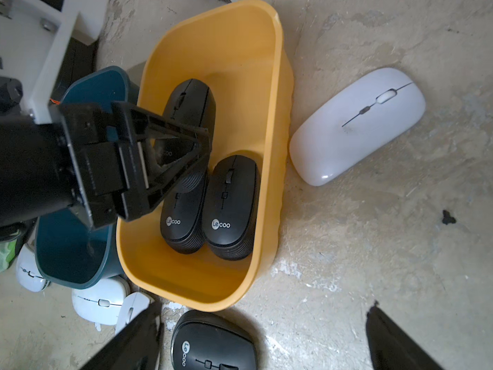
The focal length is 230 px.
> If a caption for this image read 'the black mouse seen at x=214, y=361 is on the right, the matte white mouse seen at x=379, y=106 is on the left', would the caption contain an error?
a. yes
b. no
a
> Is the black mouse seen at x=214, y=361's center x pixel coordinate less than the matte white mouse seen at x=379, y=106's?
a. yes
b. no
a
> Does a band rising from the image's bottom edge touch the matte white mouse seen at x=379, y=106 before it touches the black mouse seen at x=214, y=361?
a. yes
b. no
b
